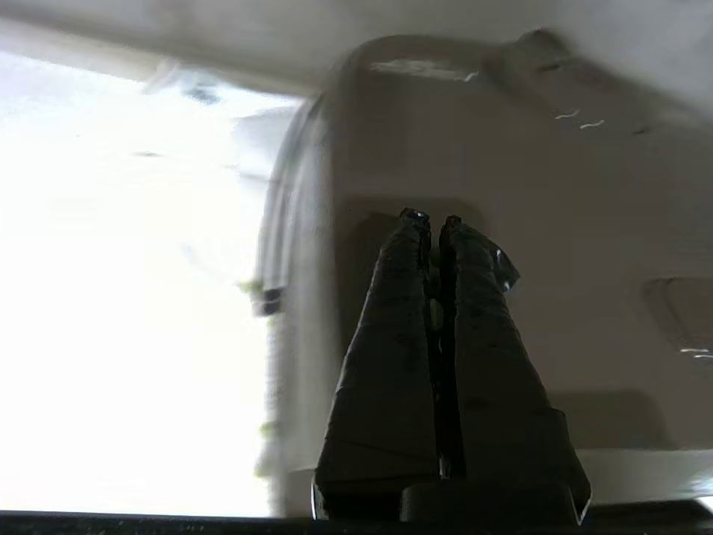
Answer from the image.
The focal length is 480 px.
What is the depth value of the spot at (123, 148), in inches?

18.5 in

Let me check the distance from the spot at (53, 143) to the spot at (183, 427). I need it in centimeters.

28.6 cm

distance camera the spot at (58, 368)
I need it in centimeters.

40.3 cm

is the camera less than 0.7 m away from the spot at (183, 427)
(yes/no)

yes

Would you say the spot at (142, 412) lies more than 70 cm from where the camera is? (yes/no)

no

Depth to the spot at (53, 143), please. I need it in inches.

18.0 in

